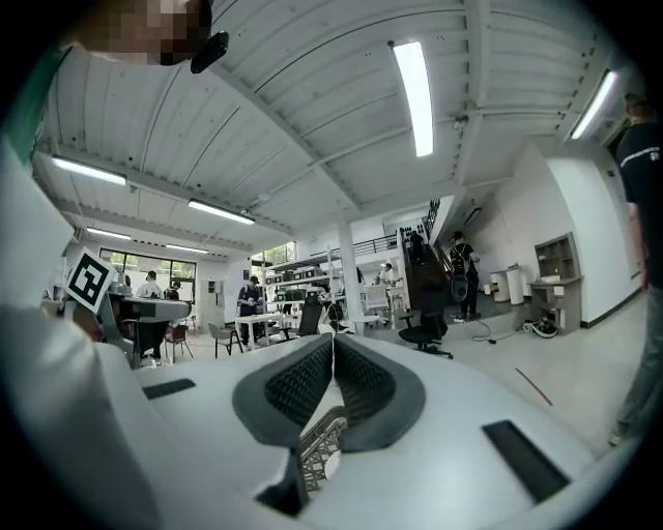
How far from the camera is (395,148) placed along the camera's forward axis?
6.034 ft

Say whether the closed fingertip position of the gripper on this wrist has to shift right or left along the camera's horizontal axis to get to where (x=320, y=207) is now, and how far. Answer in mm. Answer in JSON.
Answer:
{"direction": "left", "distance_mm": 304}

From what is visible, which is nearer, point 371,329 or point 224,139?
point 224,139

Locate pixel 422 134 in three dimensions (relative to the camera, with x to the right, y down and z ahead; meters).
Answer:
(0.853, -1.227, 1.175)

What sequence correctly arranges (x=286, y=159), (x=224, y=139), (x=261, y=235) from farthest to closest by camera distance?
1. (x=261, y=235)
2. (x=286, y=159)
3. (x=224, y=139)

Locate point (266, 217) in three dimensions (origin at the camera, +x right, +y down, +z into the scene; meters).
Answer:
(-1.585, -0.963, 3.420)

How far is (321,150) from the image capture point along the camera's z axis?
1.83 metres

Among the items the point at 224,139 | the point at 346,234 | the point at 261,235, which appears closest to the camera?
the point at 224,139

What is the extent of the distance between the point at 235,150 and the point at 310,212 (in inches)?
81.32

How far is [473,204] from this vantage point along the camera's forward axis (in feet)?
10.89

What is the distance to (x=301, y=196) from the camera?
9.243ft

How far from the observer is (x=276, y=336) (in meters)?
3.58

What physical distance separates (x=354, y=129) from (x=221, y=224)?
354.9cm

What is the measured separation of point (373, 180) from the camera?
100.05 inches

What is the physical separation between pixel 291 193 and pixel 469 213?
4776mm

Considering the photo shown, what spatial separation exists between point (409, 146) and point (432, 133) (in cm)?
72.9

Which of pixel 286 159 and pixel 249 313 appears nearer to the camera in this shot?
pixel 286 159

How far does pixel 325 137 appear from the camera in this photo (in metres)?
1.63

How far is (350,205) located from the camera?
115.05 inches

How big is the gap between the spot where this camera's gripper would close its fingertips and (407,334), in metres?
2.21

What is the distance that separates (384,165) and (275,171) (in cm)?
167.8

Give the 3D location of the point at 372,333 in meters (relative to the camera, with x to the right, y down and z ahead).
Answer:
(0.739, 1.476, 2.886)

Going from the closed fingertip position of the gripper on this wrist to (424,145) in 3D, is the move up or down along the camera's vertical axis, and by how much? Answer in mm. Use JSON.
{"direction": "up", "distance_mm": 1260}

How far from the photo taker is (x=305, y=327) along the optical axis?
2293 mm

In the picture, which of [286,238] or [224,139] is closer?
[224,139]

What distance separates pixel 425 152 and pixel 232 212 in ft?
9.79

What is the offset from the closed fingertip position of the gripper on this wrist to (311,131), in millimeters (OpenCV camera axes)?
(-270, -1545, 1426)
